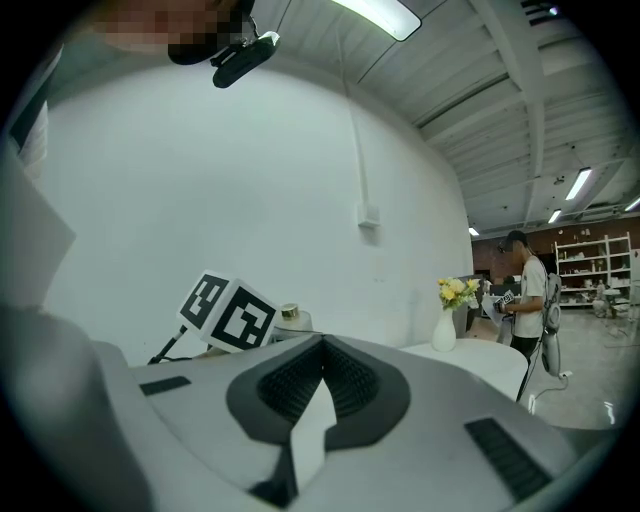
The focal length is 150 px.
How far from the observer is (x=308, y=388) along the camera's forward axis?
8.2 cm

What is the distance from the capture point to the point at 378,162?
0.690 meters

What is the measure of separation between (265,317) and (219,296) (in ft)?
0.165

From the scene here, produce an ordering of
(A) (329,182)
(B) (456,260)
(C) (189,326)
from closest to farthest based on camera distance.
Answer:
(C) (189,326) → (A) (329,182) → (B) (456,260)

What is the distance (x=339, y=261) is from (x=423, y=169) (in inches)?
43.98

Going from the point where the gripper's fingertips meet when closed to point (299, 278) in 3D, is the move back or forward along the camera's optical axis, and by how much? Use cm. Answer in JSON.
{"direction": "forward", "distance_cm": 35.4}

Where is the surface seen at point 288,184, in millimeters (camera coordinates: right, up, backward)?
(-111, 246, -468)

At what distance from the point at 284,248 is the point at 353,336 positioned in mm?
410

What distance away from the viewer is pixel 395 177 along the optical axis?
0.746 m

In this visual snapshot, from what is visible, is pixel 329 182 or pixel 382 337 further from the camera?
pixel 382 337

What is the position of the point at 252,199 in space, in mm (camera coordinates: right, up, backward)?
(-208, 177, -414)

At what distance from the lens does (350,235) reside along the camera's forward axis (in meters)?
0.560

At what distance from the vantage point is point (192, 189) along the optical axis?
13.17 inches

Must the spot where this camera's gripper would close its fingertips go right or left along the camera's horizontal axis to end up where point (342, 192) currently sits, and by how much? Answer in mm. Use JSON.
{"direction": "right", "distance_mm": 89}

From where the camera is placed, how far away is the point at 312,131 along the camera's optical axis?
0.529 meters

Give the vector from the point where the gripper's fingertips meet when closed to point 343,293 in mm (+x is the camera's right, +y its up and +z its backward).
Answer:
(84, -71, -419)

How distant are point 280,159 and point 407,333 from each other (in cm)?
97.7

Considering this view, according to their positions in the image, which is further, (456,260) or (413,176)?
(456,260)

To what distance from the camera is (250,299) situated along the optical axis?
13.4cm

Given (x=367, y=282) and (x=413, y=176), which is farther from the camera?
(x=413, y=176)

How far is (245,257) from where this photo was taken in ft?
1.296

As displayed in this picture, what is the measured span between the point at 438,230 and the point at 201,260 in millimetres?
1341

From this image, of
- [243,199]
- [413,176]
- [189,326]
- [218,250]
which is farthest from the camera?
[413,176]

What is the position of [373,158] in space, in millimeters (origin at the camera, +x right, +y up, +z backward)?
(267, 517, -676)

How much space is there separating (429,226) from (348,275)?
0.759 m

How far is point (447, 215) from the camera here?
3.568 ft

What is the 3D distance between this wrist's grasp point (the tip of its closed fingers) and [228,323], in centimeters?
7.3
